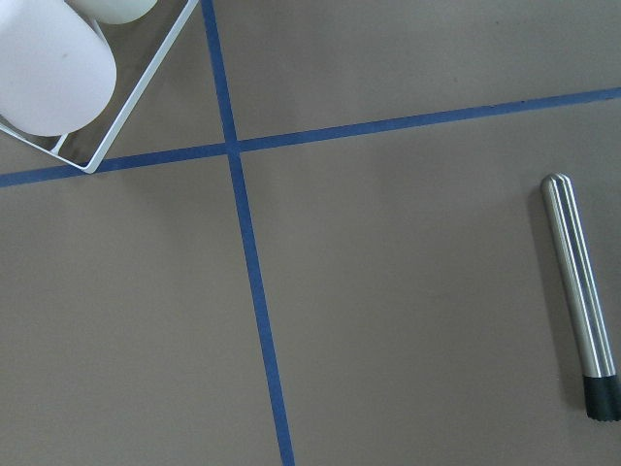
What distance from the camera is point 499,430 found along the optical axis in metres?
0.378

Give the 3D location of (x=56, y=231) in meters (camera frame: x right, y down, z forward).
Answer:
(-0.197, -0.003, 0.348)

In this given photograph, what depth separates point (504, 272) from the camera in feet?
1.287

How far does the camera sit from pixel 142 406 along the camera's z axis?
0.344m

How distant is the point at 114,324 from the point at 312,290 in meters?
0.156

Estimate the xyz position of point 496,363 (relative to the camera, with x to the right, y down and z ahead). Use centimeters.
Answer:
(15.7, 10.9, 38.3)

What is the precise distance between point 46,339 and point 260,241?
177 millimetres

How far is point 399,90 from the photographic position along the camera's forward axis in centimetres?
39.7

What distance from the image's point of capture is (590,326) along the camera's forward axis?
37.7cm

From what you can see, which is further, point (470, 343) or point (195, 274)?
point (470, 343)

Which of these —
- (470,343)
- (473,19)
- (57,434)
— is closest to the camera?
(57,434)

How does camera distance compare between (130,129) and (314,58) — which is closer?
(130,129)

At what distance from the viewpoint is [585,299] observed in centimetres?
37.9

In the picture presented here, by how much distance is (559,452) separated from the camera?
15.05 inches

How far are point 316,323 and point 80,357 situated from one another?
18.3cm

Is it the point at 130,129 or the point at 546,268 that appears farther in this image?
the point at 546,268

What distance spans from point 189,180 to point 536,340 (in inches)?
12.73

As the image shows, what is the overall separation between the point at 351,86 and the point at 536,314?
0.254m

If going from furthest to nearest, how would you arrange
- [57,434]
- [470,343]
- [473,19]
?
[473,19] → [470,343] → [57,434]

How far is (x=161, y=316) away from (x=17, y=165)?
6.36 inches

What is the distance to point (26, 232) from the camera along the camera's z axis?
1.134ft

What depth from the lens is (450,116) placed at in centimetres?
40.1

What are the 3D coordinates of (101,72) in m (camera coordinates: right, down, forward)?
(-0.123, -0.096, 0.264)
